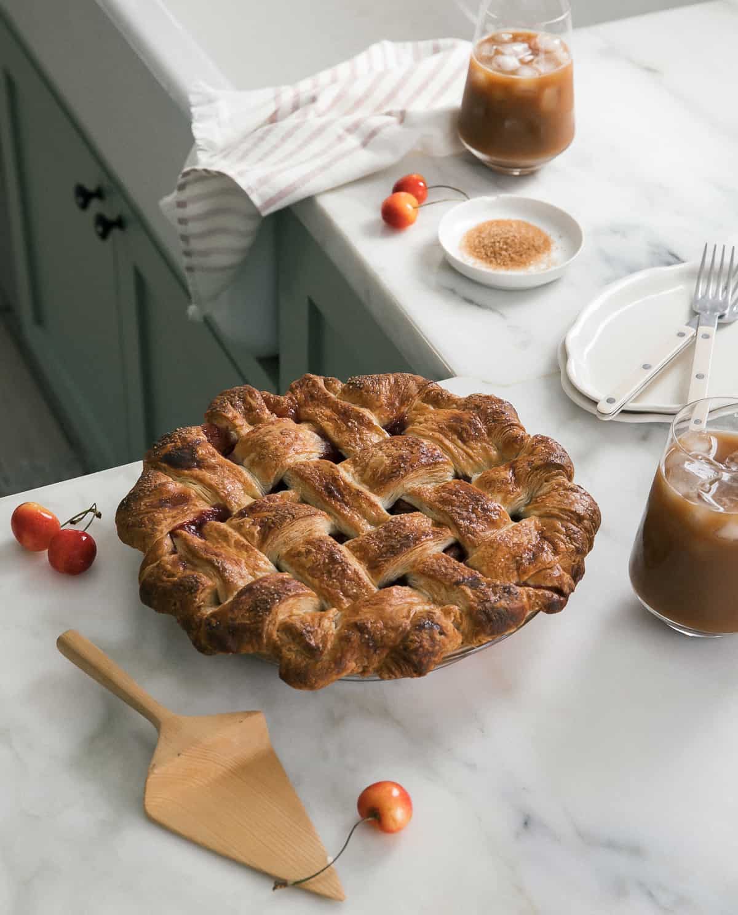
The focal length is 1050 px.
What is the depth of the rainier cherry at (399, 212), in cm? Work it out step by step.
Endpoints: (399, 192), (399, 231)
Real span ≈ 4.7 cm
Span in pixels = 231 - 192 = 39 px
Depth = focal length · real span / span in pixels = 1050 · 4.7 / 39 = 126.5 cm
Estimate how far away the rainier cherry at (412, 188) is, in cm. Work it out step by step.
Endpoints: (394, 184), (427, 197)
Real span ≈ 4.3 cm
Span in pixels = √((427 - 394)² + (197 - 184)²) = 35 px
Depth = focal length · real span / span in pixels = 1050 · 4.3 / 35 = 129.0 cm
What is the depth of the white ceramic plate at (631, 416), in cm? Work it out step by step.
Endpoints: (558, 349), (669, 423)
Real span ≈ 12.8 cm
Span in pixels = √((669 - 558)² + (423 - 349)²) = 133 px
Depth = focal length · real span / span in pixels = 1050 · 12.8 / 133 = 101.1 cm
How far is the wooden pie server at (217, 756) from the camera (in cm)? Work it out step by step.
Endpoints: (58, 637), (343, 898)
Real span ≈ 25.0 cm
Span in pixels = √((343 - 58)² + (898 - 637)²) = 386 px
Depth = focal length · real span / span in pixels = 1050 · 25.0 / 386 = 68.0 cm
